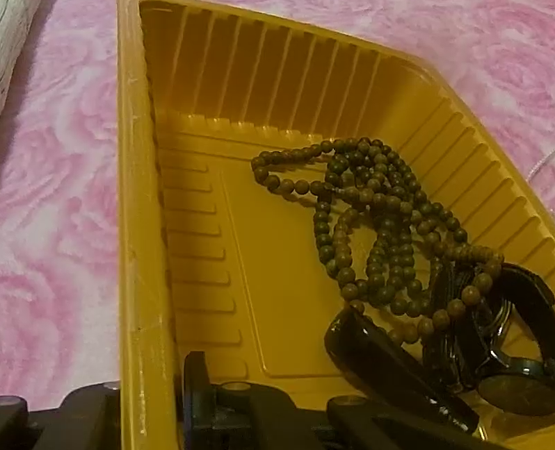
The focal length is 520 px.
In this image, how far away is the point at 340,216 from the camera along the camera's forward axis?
0.878ft

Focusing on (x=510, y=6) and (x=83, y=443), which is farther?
(x=510, y=6)

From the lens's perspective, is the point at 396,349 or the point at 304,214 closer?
the point at 396,349

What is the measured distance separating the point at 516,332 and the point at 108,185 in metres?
0.270

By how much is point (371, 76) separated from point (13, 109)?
322 millimetres

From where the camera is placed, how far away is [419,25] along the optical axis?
478 millimetres

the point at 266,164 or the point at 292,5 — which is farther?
the point at 292,5

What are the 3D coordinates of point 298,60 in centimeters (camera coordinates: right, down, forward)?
(1.5, -9.9, 30.4)

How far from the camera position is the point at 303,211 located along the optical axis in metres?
0.271

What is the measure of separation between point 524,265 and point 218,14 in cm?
21.0

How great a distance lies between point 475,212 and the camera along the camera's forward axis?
26.9cm

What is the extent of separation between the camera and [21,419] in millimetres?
77

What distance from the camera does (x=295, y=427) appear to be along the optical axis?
0.086 meters

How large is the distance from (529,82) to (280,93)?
0.238 metres

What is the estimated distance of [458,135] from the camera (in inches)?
11.42

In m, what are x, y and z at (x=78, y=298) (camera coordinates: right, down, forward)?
(-0.113, 0.042, 0.279)

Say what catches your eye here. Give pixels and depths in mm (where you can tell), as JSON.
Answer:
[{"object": "yellow tray", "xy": [139, 227], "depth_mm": 142}, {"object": "brown bead necklace", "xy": [374, 227]}]

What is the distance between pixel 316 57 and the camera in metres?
0.307
